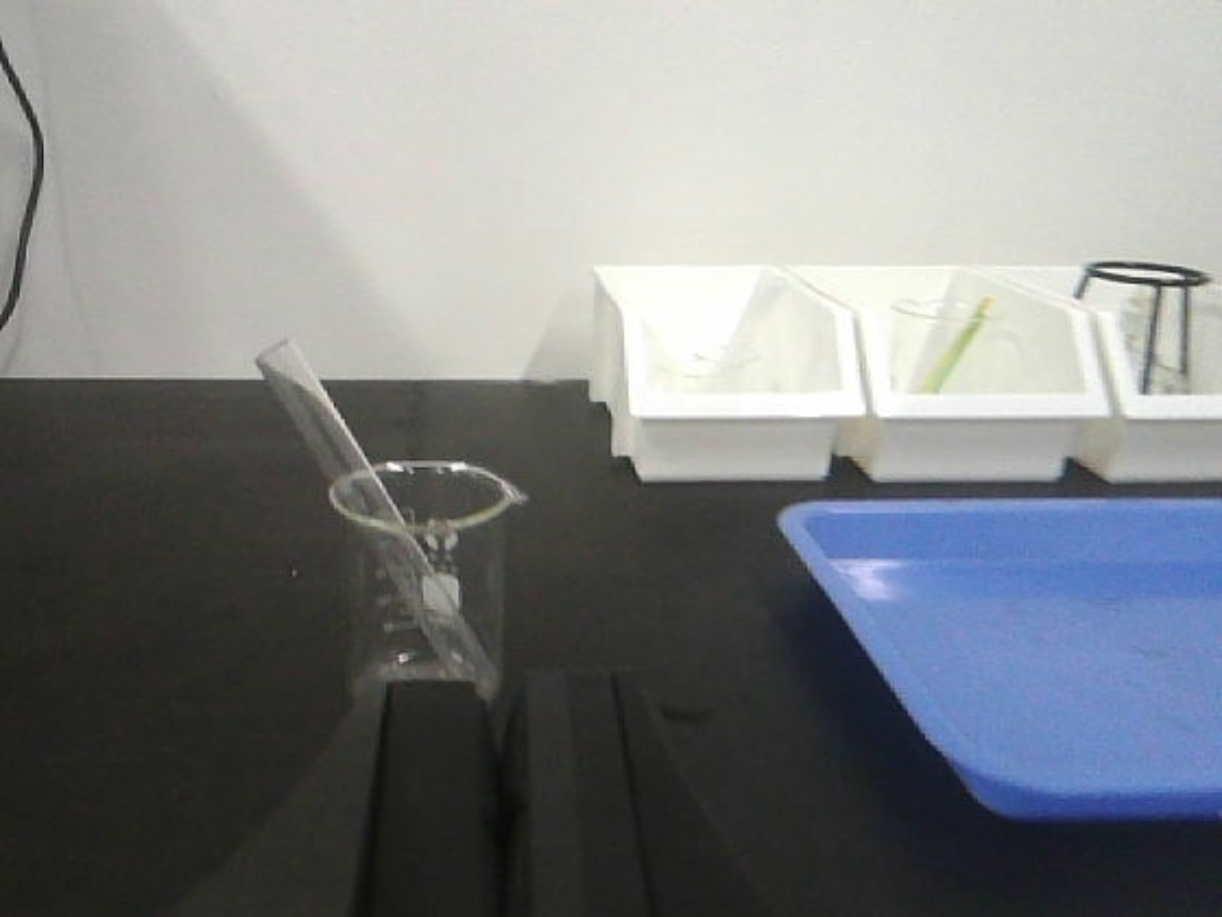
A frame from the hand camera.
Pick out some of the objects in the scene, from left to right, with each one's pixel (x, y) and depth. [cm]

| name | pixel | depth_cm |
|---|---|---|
| clear glass beaker | [428, 538] | 44.4 |
| white plastic bin | [701, 372] | 90.3 |
| clear glass beaker | [943, 346] | 78.0 |
| white plastic bin | [1017, 407] | 70.1 |
| blue tray | [1063, 658] | 51.5 |
| white plastic bin | [1148, 437] | 72.5 |

